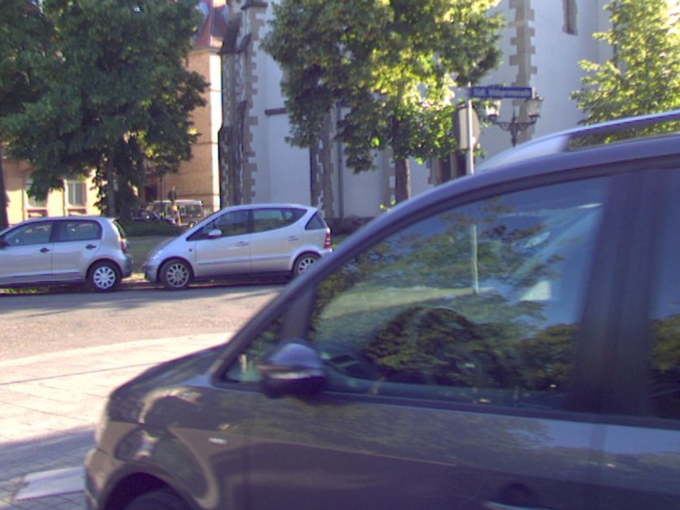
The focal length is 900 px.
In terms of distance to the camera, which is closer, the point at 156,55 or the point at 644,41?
the point at 156,55

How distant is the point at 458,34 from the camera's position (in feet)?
69.3

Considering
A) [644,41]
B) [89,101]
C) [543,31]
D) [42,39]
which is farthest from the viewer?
[42,39]

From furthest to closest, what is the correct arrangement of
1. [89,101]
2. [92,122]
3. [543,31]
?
1. [543,31]
2. [92,122]
3. [89,101]

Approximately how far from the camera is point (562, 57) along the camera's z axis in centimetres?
3125

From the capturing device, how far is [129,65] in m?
20.8

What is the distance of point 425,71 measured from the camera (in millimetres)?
21229

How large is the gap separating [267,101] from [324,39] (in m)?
13.7

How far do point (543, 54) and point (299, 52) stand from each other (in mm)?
10832

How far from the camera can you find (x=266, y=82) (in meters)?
35.7

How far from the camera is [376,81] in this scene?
21600 millimetres

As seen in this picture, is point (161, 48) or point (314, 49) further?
point (314, 49)

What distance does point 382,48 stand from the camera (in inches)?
845

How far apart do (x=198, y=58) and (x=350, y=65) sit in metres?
46.3

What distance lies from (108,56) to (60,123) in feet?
8.04

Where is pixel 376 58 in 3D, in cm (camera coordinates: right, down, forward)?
(89, -463, 2156)

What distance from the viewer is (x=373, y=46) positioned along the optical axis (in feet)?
73.8

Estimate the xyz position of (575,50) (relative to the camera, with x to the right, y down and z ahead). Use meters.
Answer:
(8.35, -7.10, 31.90)

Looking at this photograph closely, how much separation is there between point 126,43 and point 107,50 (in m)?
1.47

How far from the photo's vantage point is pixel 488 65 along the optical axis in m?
21.6

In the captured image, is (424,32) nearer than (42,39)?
Yes

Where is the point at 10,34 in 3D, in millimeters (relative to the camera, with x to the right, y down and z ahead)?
(-13795, -8985, 36702)

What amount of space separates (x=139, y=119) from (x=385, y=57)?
21.9 ft
